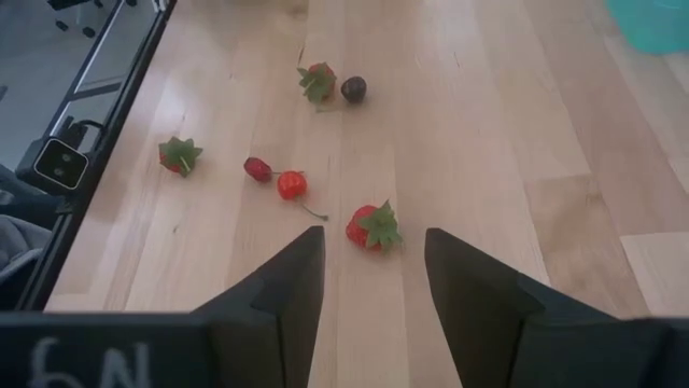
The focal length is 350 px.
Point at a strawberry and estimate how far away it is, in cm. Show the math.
Pixel: (371, 226)
Endpoints: (348, 237), (396, 221)
Span in pixels = sqrt((396 - 348)^2 + (237 - 221)^2) = 51 px
Actual span ≈ 3.7 cm
Distance = focal length * actual span / span in pixels = 350 * 3.7 / 51 = 25.4 cm
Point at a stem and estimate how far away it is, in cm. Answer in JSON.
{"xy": [324, 217], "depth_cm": 28.6}
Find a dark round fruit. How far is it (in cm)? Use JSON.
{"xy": [352, 89], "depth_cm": 32.6}
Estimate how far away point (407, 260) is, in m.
0.251
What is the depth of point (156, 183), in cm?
35.7
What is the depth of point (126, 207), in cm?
35.1
